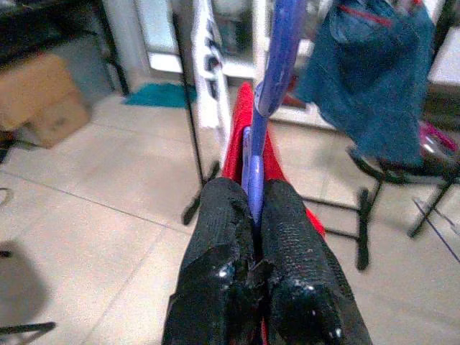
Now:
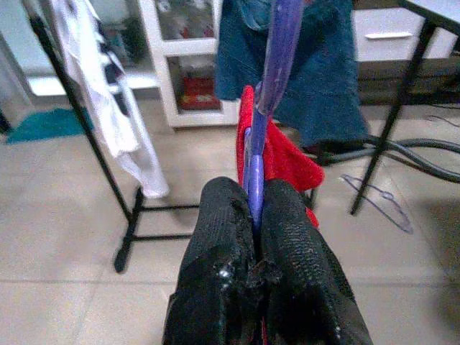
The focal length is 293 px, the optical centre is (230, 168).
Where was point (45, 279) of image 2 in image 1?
[132, 212]
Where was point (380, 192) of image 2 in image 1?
[452, 226]
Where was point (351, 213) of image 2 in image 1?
[411, 236]
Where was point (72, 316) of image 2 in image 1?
[145, 245]
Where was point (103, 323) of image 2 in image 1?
[166, 258]
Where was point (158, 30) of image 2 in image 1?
[265, 27]
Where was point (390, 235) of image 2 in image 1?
[446, 268]
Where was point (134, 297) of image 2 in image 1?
hidden
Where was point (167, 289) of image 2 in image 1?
hidden
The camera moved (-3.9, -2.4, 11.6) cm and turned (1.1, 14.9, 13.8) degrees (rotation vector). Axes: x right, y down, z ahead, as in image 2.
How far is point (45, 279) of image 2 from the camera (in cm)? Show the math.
Match in image 1: (132, 212)
Lens distortion: small
Without the rotation = (132, 212) rotated by (-1.1, -14.9, -13.8) degrees = (54, 259)
Disparity in y = 259 - 279 = -20 px
Pixels from centre = 259 - 168 = 91 px
Depth = (focal length * move down - pixels from centre * move ahead) / disparity = (293 * (-2.4) - 91 * 11.6) / (-20) = (-703.2 - 1055.6) / (-20) = -1758.8 / (-20) = 87.9 cm
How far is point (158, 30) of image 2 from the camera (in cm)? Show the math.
Match in image 1: (265, 27)
Lens distortion: small
Without the rotation = (265, 27) rotated by (-1.1, -14.9, -13.8) degrees = (155, 36)
Disparity in y = 36 - 30 = 6 px, too small to triangulate
Estimated depth ~ 111.1 cm
